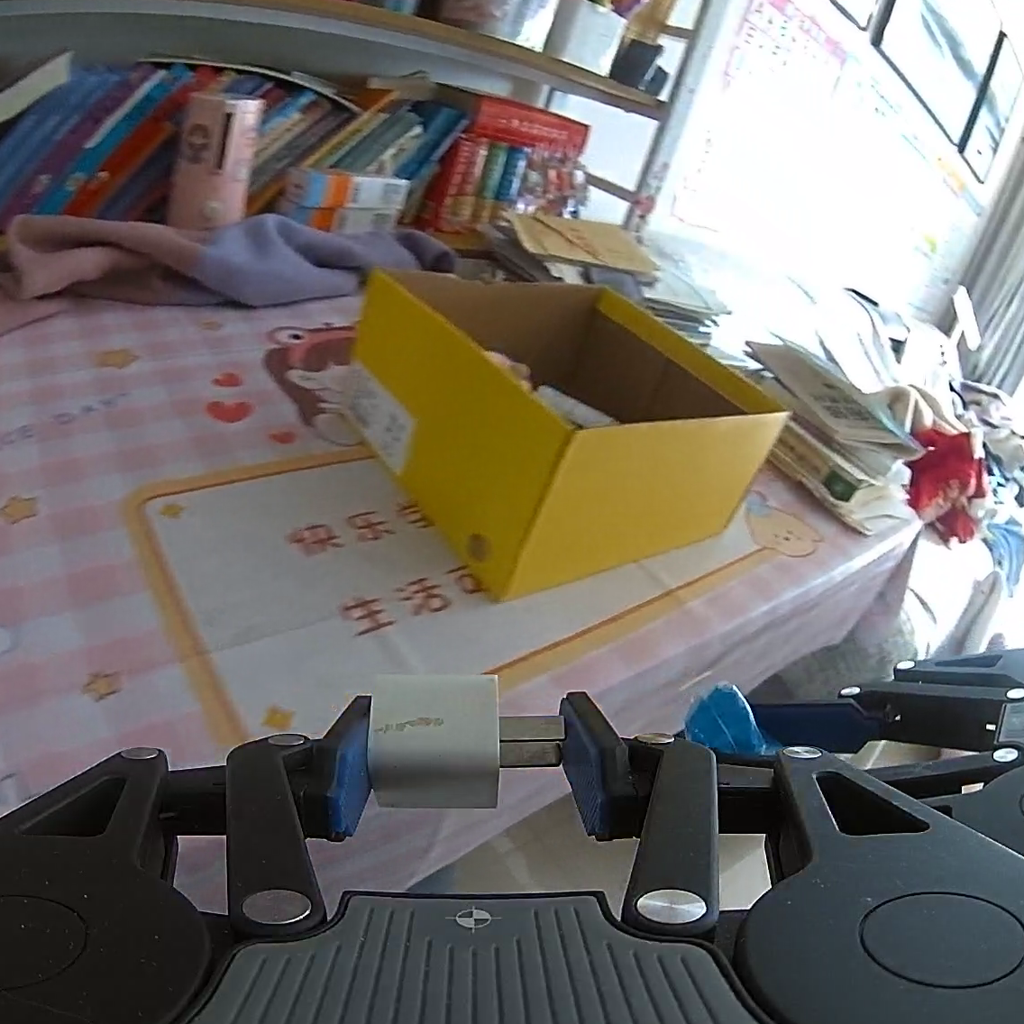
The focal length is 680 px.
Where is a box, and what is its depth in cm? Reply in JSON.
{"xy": [536, 500], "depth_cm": 34.6}
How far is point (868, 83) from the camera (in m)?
1.389
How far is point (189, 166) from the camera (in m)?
0.576
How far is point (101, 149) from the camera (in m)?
0.555
